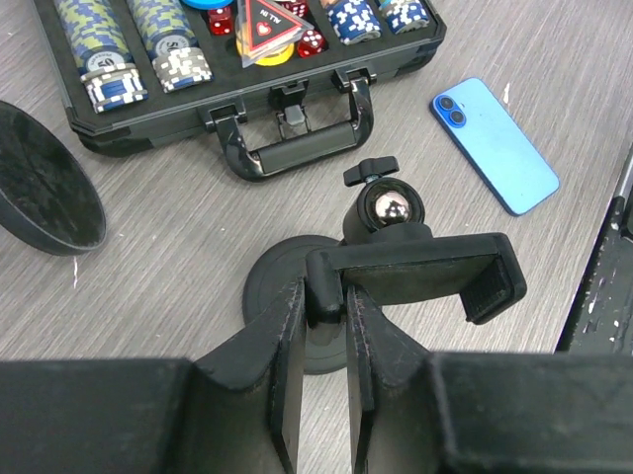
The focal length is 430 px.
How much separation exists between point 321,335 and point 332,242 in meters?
0.229

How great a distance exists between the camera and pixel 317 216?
37.7 centimetres

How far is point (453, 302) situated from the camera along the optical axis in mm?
374

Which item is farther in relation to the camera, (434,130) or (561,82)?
(561,82)

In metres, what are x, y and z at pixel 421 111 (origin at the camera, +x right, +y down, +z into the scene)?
(0.107, -0.128, 0.429)

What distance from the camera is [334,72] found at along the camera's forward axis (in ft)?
1.202

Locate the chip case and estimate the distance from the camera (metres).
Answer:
(247,60), 0.359 metres

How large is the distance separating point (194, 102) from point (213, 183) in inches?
2.74

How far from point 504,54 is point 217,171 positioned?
0.348 m

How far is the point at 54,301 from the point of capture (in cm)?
32.1

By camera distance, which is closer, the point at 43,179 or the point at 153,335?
the point at 43,179

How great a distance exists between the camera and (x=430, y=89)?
1.440 ft

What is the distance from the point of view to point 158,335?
32.6cm

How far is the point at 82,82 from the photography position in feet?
1.041

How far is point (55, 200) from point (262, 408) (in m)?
0.292

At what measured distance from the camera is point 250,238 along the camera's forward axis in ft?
1.182

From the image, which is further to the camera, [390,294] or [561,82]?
[561,82]

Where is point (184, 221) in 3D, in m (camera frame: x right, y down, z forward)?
(-0.108, -0.013, 0.355)
